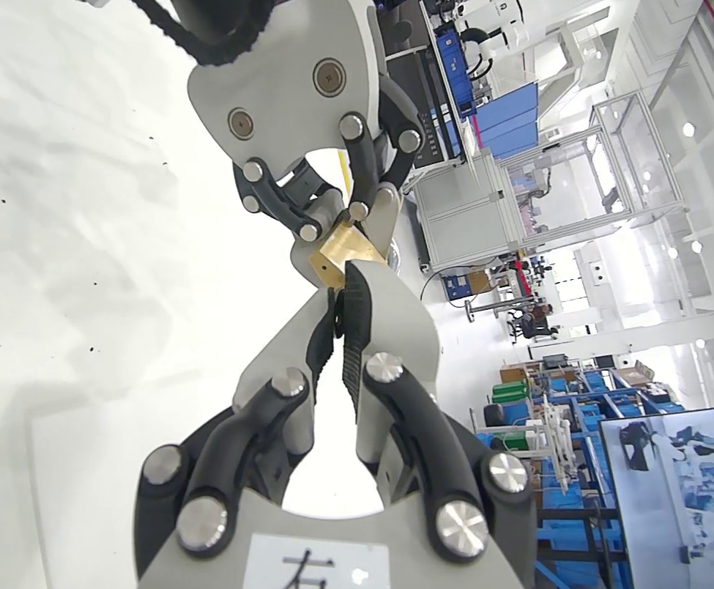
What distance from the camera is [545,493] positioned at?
286.9 cm

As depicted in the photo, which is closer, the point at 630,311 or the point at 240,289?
the point at 240,289

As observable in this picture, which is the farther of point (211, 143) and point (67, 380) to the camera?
point (211, 143)

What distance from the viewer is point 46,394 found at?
18.0 centimetres

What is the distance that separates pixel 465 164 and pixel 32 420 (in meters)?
3.530

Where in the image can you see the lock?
(342,251)

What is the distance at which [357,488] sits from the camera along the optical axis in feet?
1.395

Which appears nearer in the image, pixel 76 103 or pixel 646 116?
pixel 76 103

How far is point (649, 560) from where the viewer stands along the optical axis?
1.866 m

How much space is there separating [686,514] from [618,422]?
0.566 metres

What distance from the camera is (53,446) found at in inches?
6.94

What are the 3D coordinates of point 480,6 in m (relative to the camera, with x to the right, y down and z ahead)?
(1.383, -3.179, 3.737)

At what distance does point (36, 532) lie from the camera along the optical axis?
159 millimetres

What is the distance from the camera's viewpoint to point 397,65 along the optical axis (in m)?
3.166

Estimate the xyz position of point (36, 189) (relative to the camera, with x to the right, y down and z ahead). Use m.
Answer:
(-0.206, -0.068, 0.194)

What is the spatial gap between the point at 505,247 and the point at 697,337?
14.705ft

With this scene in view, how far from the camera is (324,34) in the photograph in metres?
0.111

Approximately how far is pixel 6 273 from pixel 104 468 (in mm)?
132
